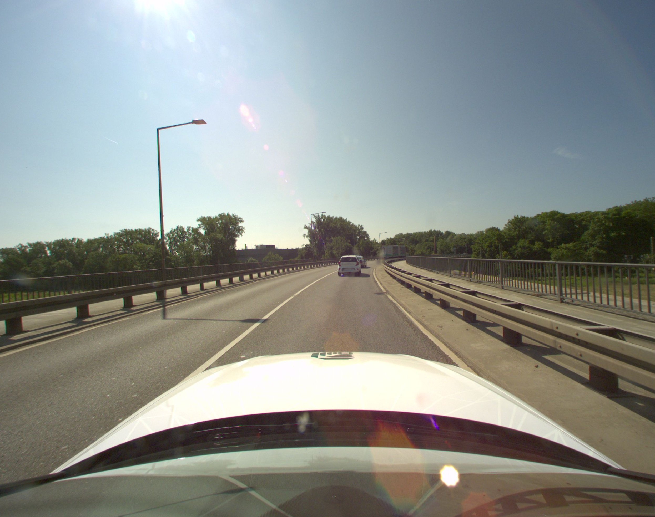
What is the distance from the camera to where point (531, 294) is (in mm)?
7297

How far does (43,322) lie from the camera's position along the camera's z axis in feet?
19.9

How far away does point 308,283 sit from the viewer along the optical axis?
13.8 metres

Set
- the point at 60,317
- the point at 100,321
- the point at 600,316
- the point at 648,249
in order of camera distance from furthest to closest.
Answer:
the point at 648,249
the point at 60,317
the point at 100,321
the point at 600,316

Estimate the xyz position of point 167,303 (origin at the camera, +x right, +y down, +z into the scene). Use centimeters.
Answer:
(-531, 147, 852)

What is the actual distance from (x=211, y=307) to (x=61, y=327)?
3.15 metres

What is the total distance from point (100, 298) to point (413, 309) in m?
8.19

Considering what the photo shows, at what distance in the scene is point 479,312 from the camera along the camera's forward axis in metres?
4.17

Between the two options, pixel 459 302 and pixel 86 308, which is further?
pixel 86 308

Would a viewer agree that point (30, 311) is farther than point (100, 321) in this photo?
No

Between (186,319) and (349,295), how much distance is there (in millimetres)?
5532

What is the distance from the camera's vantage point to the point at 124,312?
7.08m

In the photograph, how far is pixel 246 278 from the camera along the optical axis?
17.2 meters

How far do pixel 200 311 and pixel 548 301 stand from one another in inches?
364

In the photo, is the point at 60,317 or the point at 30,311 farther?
the point at 60,317

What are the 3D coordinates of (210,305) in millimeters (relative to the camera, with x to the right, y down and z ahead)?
(-3752, 1482, 8203)

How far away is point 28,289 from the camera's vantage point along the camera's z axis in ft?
24.9

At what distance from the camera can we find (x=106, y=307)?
7.95 metres

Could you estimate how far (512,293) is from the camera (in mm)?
7605

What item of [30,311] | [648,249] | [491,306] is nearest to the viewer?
[491,306]

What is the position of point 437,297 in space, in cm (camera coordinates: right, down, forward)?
(311, 108, 717)

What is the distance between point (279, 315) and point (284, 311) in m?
0.53

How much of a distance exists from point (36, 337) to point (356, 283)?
36.6ft
